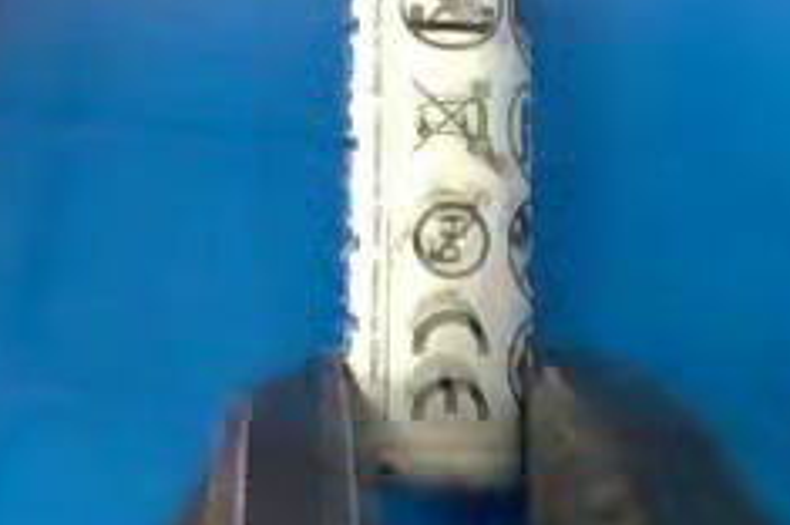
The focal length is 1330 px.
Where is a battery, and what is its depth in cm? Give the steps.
Location: (442, 163)
Edge pixels: (347, 164), (529, 164)
Size in the image = 529 - 347 = 182 px
True size ≈ 1.3 cm
Depth = focal length · true size / size in the image = 1330 · 1.3 / 182 = 9.5 cm
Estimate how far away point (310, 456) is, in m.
0.083
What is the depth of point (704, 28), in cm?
11.5
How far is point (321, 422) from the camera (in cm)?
8.7
